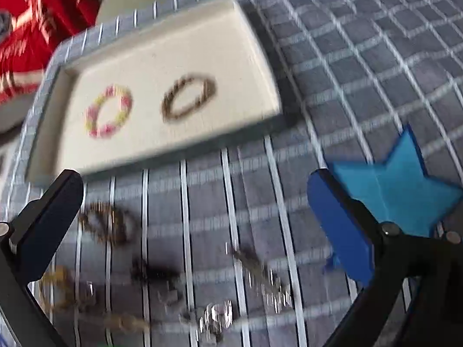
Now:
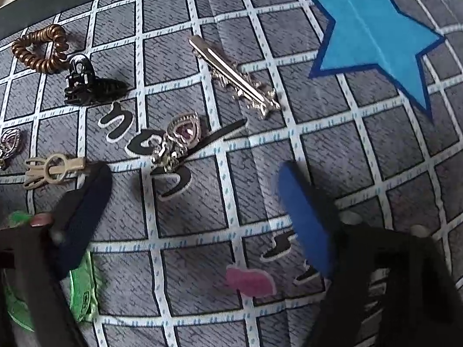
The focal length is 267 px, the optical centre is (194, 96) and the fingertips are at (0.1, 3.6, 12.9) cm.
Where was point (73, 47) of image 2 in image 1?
[131, 224]
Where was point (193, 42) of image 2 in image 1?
[230, 249]
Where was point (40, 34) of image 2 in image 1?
[101, 208]
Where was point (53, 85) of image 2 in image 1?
[118, 256]
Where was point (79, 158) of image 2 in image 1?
[145, 321]
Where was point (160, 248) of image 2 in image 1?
out of view
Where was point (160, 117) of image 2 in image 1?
[204, 299]
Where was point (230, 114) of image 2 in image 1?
[254, 304]
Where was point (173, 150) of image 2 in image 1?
[212, 325]
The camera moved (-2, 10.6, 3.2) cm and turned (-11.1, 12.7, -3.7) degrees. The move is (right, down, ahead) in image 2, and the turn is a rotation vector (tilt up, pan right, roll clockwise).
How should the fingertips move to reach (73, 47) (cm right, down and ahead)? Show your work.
Same point in image 1: (131, 224)
Lens distortion: too large to triangulate
Depth by eye ≈ 18.5 cm
Right of the camera ≈ -9.1 cm
Down from the camera ≈ -3.8 cm
From the fingertips = (right, down, depth) − fingertips = (-9.1, -3.8, 18.5) − (0.1, 3.6, 12.9) = (-9.2, -7.4, 5.6) cm
Would closing now pinch that exact spot? no
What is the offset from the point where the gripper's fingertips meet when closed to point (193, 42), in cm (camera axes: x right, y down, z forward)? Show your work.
Same point in image 1: (230, 249)
Lens distortion: too large to triangulate
Depth by eye ≈ 15.5 cm
Right of the camera = (x − centre x) × depth ÷ focal length = (193 − 194) × 15.5 ÷ 267 = -0.1 cm
Down from the camera = (y − centre y) × depth ÷ focal length = (42 − 96) × 15.5 ÷ 267 = -3.1 cm
From the fingertips = (right, down, depth) − fingertips = (-0.1, -3.1, 15.5) − (0.1, 3.6, 12.9) = (-0.2, -6.7, 2.6) cm
Would closing now pinch that exact spot? no
